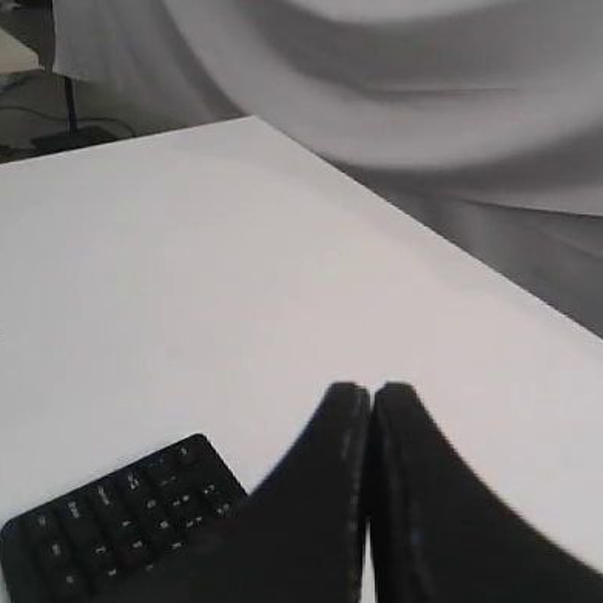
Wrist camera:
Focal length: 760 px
In the gripper frame, the vertical correction needed to align with the keyboard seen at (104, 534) is 245 mm down.
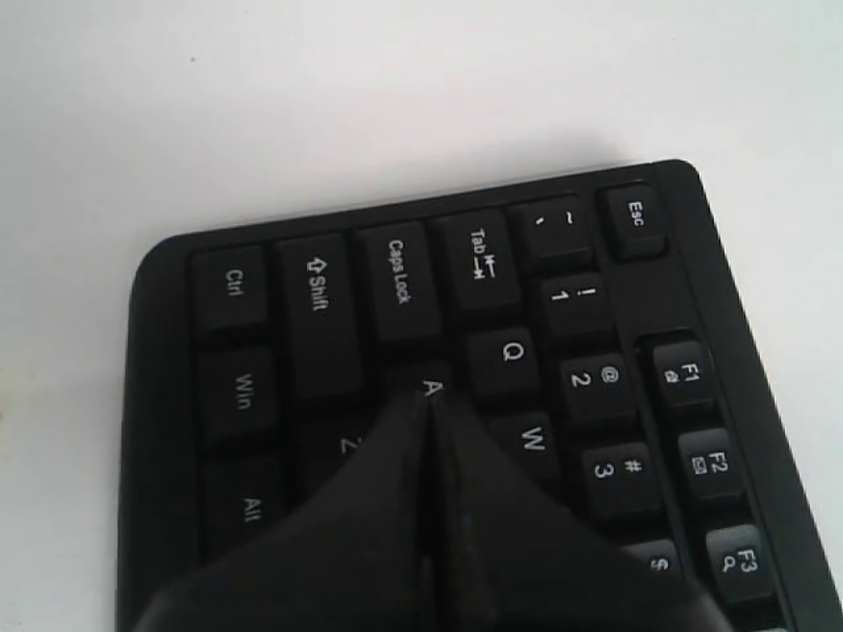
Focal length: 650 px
In the gripper frame, the vertical correction needed to align with the keyboard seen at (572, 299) is 21 mm up.
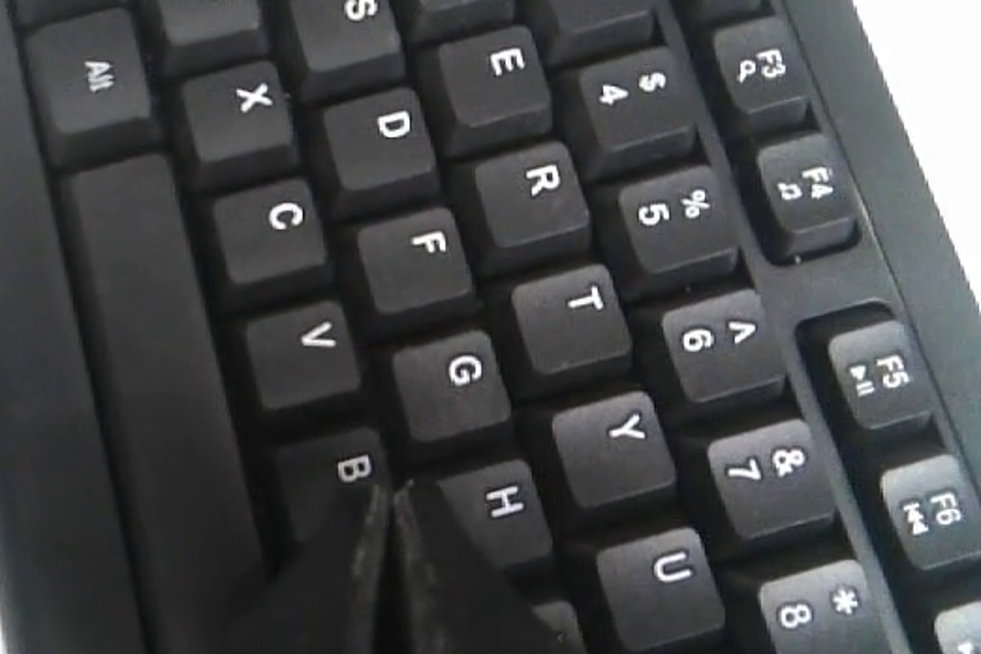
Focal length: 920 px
In the gripper frame, the vertical correction needed to align with the keyboard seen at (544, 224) is 43 mm up.
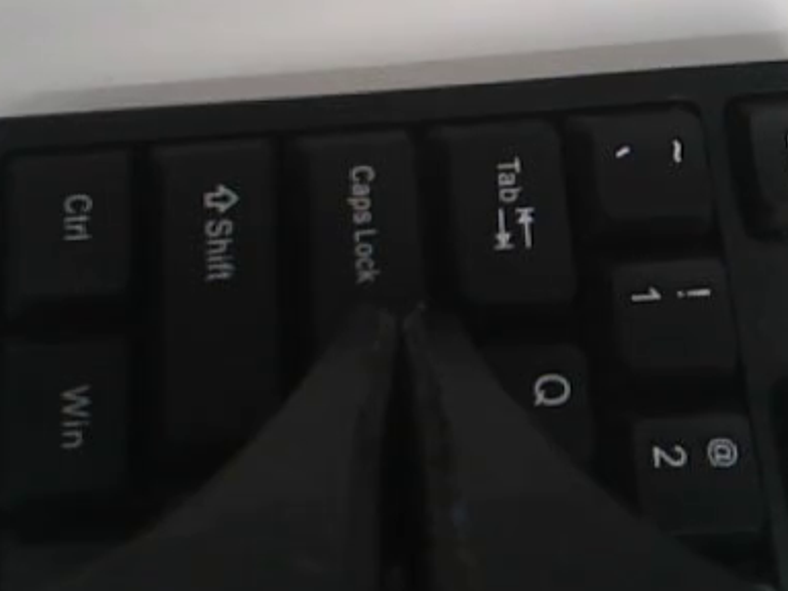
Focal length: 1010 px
In the gripper frame, the vertical correction needed to align with the keyboard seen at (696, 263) is 16 mm up.
